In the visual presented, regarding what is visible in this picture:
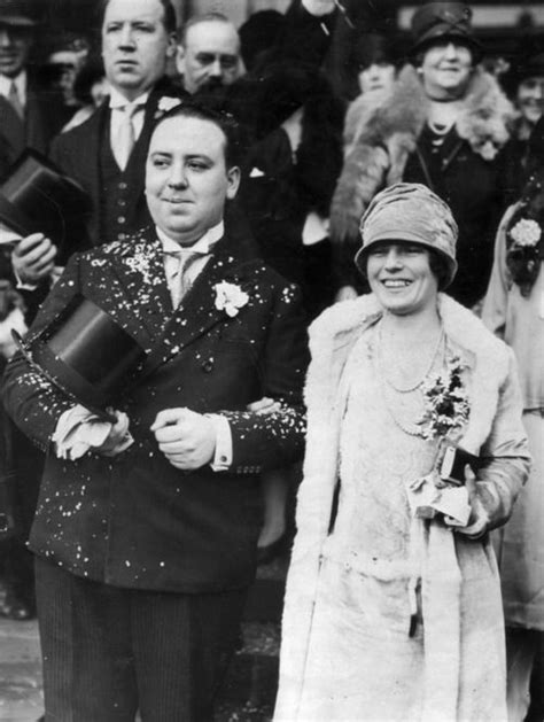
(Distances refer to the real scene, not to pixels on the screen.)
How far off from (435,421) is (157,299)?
844 millimetres

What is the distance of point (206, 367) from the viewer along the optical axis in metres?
3.16

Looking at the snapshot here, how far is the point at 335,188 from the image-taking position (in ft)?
11.7

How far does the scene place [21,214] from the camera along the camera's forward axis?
3.52m

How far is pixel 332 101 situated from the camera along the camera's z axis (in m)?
3.59

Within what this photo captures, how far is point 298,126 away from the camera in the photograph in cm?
360

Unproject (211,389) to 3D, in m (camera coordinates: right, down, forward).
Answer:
(-0.17, 0.08, 3.16)

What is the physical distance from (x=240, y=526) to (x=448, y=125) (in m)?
1.42

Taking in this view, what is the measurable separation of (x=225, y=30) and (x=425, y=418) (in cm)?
141

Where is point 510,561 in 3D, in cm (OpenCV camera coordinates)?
(72, 61, 344)

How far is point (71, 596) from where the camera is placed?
3.12m

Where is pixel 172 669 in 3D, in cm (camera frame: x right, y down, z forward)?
(-27, 84, 308)

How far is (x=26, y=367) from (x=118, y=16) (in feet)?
3.85

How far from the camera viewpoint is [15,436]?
362 centimetres

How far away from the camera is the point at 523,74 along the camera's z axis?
3.48 m

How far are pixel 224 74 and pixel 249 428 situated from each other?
1175 mm

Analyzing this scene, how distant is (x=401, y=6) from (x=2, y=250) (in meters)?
1.46

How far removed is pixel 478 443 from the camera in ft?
9.78
